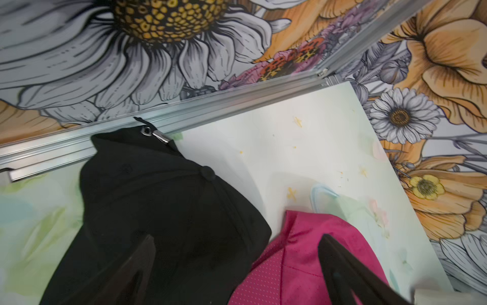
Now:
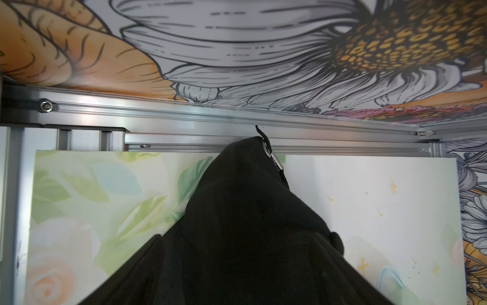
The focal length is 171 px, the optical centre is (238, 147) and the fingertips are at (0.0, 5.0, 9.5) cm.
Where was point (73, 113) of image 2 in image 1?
out of view
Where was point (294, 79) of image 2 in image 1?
[138, 67]
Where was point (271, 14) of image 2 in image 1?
[33, 23]
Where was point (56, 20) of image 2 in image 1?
out of view
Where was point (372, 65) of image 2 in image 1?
[179, 34]
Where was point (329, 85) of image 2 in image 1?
[176, 61]
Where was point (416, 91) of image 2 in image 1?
[253, 41]
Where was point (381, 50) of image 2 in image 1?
[164, 21]
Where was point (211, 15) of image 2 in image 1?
out of view
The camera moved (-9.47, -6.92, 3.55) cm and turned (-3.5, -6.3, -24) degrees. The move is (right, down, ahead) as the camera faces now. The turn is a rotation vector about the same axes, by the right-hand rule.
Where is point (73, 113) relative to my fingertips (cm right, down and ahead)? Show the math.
In image 1: out of view, so can't triangulate
Depth ~ 16.1 cm
Right of the camera ~ -15.5 cm
Down from the camera ~ -3.0 cm
From the fingertips = (right, down, depth) - fingertips = (-15.5, -3.0, 16.1) - (0.0, 5.0, 9.5) = (-15.5, -8.0, 6.6) cm
Would the fingertips close on that exact spot? no
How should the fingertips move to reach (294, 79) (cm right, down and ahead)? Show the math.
In image 1: (138, 67)
Lens distortion: small
With the camera's turn undone = (138, 67) rotated by (3.5, 6.3, 24) degrees = (200, 28)
Parallax in x = 200 - 294 = -94 px
Pixels from centre = 200 - 238 = -38 px
Depth = (focal length * move right - pixels from centre * move ahead) / parallax = (171 * (-9.47) - (-38) * 3.55) / (-94) = (-1619.37 - (-134.9)) / (-94) = -1484.47 / (-94) = 15.8 cm
Right of the camera ~ 5.1 cm
Down from the camera ~ -5.9 cm
From the fingertips = (right, down, depth) - fingertips = (5.1, -5.9, 15.8) - (0.0, 5.0, 9.5) = (5.1, -10.9, 6.3) cm
Would the fingertips close on that exact spot? no
